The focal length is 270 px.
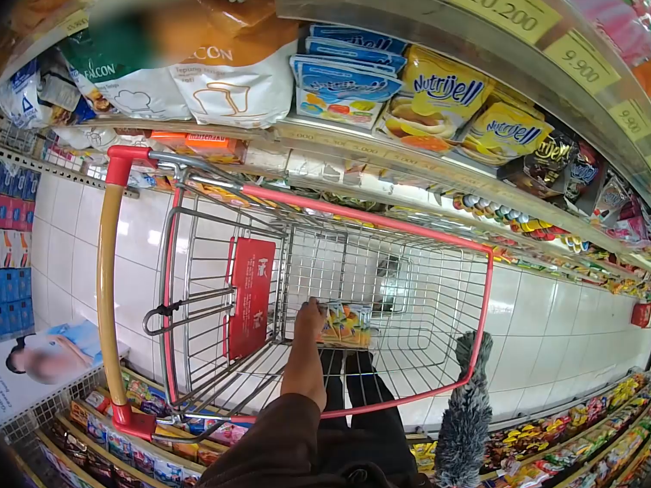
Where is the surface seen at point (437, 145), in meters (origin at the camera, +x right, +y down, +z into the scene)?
(0.135, -0.120, 0.285)

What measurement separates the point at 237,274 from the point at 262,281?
10.7cm

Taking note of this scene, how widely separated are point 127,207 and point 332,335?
1356mm

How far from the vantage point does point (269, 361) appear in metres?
0.61

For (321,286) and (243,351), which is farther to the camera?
(321,286)

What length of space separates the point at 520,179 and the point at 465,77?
0.18 metres

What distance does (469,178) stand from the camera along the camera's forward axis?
0.32 m

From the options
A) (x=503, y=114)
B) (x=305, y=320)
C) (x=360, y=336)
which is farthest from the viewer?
(x=360, y=336)

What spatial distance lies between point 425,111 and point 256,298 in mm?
489

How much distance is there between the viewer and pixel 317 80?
0.733 ft

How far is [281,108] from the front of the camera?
26.4 centimetres

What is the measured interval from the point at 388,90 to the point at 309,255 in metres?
0.60

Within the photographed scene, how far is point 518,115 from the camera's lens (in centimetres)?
21.2

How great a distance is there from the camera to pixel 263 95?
8.98 inches

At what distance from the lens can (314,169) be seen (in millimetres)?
531

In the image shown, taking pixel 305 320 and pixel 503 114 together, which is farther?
pixel 305 320

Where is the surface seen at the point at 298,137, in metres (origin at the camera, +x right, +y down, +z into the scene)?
(-0.035, -0.131, 0.308)

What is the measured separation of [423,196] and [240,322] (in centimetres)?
47.4

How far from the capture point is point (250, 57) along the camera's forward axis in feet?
0.56

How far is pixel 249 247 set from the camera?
0.52 meters

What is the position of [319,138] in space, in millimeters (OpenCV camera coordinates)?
(-8, -129, 305)

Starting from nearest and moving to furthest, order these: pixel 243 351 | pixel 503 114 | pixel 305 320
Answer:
pixel 503 114 → pixel 243 351 → pixel 305 320
